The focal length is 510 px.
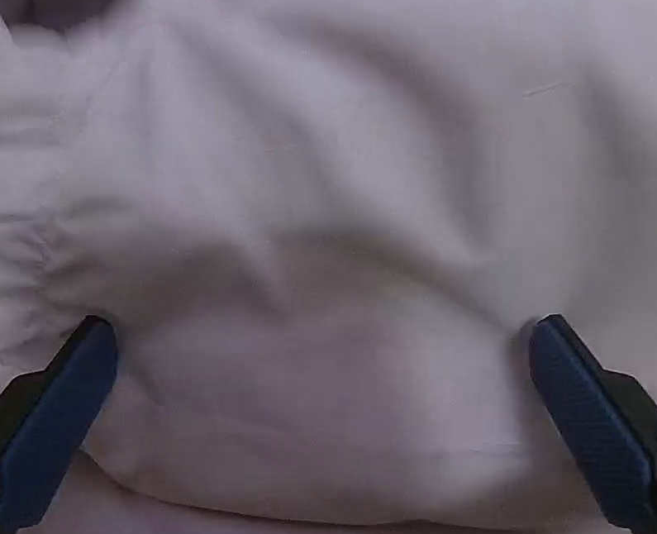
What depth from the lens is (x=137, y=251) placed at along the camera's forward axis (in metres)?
0.12

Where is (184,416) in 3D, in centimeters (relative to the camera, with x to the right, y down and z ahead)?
(-3.6, 3.9, 12.5)

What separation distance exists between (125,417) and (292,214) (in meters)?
0.07

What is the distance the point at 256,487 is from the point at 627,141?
141 millimetres

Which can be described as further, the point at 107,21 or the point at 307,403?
the point at 107,21

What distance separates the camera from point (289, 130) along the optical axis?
13.2 cm

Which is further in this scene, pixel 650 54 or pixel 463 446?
pixel 650 54

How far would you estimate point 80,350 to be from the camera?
0.10m

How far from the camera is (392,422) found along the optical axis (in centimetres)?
11.7

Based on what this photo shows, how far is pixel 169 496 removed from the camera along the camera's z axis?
0.407 feet

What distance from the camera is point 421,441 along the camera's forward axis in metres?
0.12

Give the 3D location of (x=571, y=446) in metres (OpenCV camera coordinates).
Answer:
(0.049, 0.039, 0.093)

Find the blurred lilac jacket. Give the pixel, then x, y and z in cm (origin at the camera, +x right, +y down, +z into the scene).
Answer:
[366, 134], at (1.0, -3.5, 13.3)

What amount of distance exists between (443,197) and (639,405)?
72mm

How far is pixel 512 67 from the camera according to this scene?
138 millimetres

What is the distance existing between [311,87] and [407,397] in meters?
0.09

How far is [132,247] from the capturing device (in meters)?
0.12

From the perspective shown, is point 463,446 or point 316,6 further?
point 316,6
